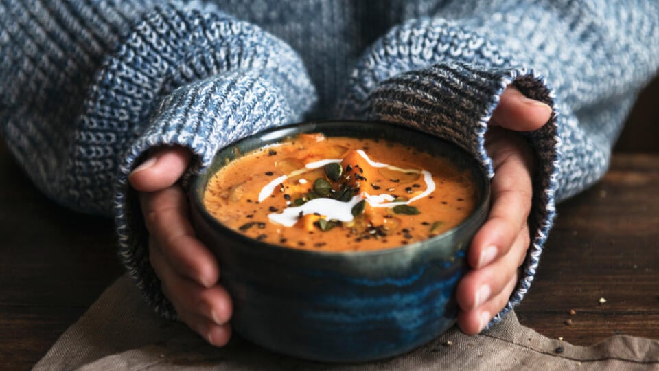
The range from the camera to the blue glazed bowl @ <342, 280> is 45 cm.
